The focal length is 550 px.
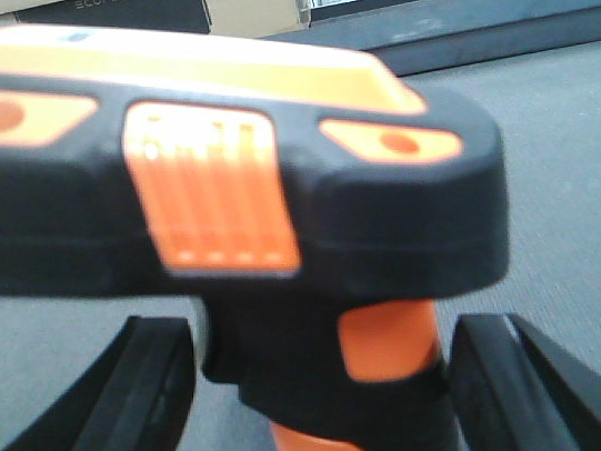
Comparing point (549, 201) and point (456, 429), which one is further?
point (549, 201)

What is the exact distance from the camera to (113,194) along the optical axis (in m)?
0.062

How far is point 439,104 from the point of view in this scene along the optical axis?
3.02 inches

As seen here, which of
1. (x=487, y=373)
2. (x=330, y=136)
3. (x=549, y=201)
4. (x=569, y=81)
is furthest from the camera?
(x=569, y=81)

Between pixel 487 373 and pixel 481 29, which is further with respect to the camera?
pixel 481 29

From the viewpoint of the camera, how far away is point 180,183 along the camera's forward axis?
0.208ft

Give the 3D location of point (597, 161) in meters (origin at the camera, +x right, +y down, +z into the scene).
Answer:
(0.206, -0.044, 0.380)

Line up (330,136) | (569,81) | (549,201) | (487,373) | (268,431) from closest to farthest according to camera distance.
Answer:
(330,136) < (487,373) < (268,431) < (549,201) < (569,81)

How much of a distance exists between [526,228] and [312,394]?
0.263 meters

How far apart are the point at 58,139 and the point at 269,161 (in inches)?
0.91

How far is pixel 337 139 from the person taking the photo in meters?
0.066

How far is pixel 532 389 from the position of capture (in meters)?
0.084

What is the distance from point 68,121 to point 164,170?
13mm

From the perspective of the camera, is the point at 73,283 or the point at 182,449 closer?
the point at 73,283

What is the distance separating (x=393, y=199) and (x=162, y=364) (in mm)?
51

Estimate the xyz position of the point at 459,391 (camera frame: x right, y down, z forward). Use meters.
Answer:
(0.028, 0.030, 0.100)

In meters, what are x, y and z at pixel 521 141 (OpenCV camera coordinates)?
(0.177, -0.067, 0.438)

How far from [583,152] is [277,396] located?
36.9 cm

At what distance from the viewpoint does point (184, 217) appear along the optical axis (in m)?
0.065

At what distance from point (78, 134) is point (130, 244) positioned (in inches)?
0.54

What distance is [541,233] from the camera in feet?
1.045

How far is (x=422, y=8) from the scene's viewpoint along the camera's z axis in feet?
2.047

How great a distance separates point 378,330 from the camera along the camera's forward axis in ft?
0.296
